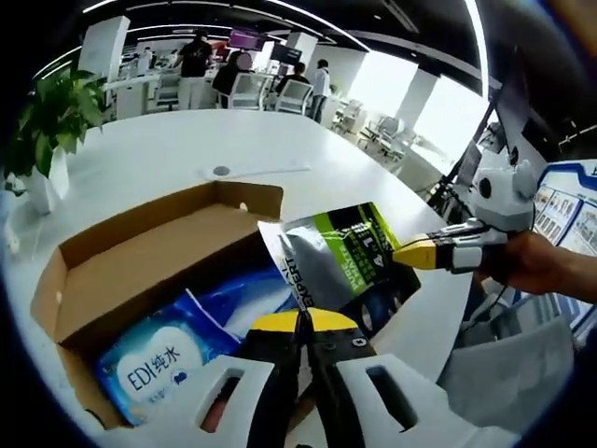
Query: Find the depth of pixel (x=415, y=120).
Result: Roughly 3795 mm from the viewpoint.
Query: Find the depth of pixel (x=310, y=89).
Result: Roughly 2578 mm from the viewpoint.
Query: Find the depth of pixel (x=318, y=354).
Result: Roughly 65 mm from the viewpoint.
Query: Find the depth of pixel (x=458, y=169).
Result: Roughly 768 mm from the viewpoint.
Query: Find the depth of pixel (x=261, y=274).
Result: Roughly 202 mm from the viewpoint.
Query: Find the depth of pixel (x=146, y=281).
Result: Roughly 126 mm from the viewpoint.
